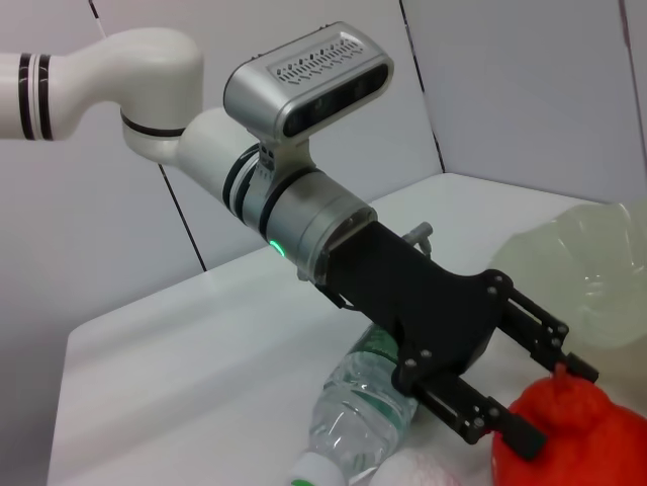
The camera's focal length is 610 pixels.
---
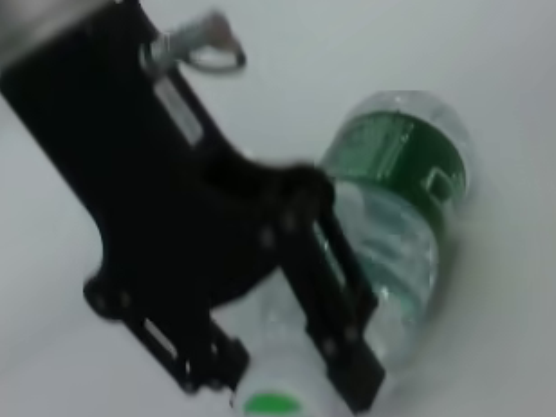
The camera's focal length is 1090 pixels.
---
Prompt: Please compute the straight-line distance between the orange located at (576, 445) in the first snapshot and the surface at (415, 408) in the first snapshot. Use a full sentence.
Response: The estimated distance from the surface at (415, 408) in the first snapshot to the orange located at (576, 445) in the first snapshot is 0.135 m.

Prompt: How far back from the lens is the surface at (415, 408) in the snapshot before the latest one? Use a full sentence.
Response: From where the picture was taken, the surface at (415, 408) in the snapshot before the latest one is about 0.405 m away.

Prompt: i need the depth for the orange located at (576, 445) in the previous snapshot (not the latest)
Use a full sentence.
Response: The camera depth at the orange located at (576, 445) in the previous snapshot (not the latest) is 0.284 m.

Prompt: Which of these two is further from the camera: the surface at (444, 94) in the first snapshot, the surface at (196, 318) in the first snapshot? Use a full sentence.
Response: Given the surface at (444, 94) in the first snapshot and the surface at (196, 318) in the first snapshot, the farther one from the lens is the surface at (444, 94) in the first snapshot.

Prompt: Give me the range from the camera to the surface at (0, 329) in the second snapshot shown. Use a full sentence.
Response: The camera sees the surface at (0, 329) in the second snapshot shown at a depth of 0.570 m.

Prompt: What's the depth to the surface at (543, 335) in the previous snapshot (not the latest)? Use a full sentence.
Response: The range from the camera to the surface at (543, 335) in the previous snapshot (not the latest) is 0.337 m.

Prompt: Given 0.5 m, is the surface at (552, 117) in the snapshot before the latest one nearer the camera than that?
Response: Nope.

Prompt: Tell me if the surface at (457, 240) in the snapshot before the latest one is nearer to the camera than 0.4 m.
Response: Nope.

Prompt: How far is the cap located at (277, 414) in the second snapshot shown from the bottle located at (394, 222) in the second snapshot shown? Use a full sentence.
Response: Measured point to point, the cap located at (277, 414) in the second snapshot shown and the bottle located at (394, 222) in the second snapshot shown are 0.084 m apart.

